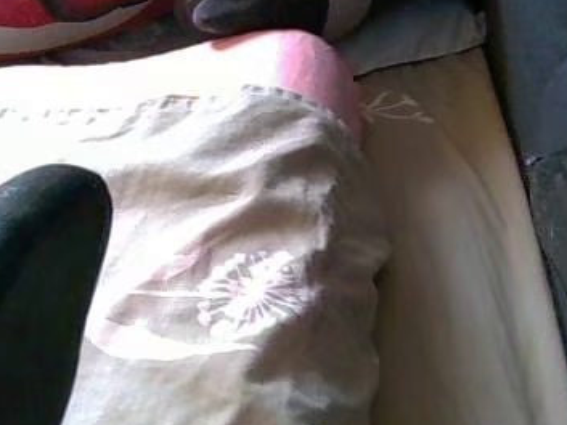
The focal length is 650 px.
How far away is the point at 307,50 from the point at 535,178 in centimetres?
42.3

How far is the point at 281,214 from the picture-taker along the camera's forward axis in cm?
37.3

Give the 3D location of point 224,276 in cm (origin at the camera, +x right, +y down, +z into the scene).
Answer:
(-3.1, 3.4, 34.6)

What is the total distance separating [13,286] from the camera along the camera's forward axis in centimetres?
7.0

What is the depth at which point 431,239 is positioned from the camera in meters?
0.509

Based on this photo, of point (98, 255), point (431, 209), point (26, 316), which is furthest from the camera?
point (431, 209)

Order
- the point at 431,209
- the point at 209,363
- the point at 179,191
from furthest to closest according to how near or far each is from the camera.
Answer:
the point at 431,209, the point at 179,191, the point at 209,363

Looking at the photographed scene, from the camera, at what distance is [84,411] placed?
1.001 feet

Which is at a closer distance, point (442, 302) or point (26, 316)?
point (26, 316)

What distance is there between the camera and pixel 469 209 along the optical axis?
0.527 metres

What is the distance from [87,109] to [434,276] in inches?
11.49

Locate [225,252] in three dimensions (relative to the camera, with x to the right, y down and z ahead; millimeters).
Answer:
(-31, 21, 357)

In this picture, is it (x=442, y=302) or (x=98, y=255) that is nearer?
(x=98, y=255)

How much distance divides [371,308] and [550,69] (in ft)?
0.668

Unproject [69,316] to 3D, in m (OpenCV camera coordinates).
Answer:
(-0.028, 0.014, 0.089)

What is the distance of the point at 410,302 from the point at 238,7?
275 mm

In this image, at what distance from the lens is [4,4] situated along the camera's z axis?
0.640m

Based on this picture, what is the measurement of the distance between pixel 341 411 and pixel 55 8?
51.5 centimetres

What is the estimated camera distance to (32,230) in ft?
0.249

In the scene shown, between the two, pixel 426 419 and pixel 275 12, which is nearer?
pixel 426 419

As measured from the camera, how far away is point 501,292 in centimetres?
47.1

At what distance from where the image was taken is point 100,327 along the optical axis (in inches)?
13.29

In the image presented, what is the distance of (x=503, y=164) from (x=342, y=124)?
0.578ft
